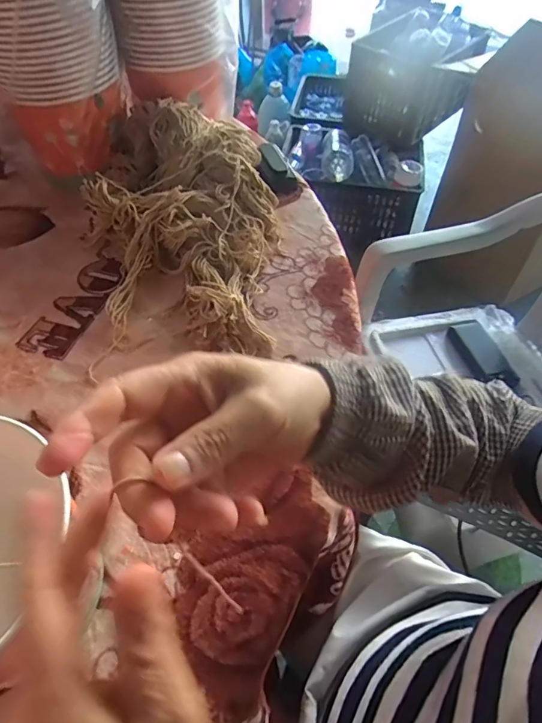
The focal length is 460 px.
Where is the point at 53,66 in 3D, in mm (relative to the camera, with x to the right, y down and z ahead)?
(-247, -334, 521)

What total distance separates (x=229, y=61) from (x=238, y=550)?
0.621 metres

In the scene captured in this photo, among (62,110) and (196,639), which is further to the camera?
(62,110)

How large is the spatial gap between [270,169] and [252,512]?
582 mm

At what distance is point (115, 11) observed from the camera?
560 millimetres

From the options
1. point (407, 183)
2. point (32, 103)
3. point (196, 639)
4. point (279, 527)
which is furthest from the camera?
point (407, 183)

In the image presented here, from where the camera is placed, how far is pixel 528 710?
24.1cm

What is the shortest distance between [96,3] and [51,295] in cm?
32.0

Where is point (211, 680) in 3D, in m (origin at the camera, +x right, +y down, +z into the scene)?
(-0.042, 0.227, 0.327)

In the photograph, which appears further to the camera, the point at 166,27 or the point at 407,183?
the point at 407,183

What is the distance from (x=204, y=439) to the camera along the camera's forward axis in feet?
0.646

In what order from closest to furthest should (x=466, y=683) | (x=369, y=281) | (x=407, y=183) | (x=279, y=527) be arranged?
(x=466, y=683) < (x=279, y=527) < (x=369, y=281) < (x=407, y=183)

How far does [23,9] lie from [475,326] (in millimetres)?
878

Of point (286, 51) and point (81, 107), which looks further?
point (286, 51)

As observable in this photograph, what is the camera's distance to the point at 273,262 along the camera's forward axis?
0.586 m

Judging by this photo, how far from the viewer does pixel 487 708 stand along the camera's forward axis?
0.259 m

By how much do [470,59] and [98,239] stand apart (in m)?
1.426

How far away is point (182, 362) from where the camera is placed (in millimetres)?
218

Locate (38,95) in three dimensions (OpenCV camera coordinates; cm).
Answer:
(-27.6, -31.6, 54.6)

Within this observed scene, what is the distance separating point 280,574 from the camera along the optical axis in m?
0.372

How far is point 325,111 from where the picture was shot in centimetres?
179.9

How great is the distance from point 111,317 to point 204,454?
365mm

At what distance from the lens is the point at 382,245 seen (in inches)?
33.34
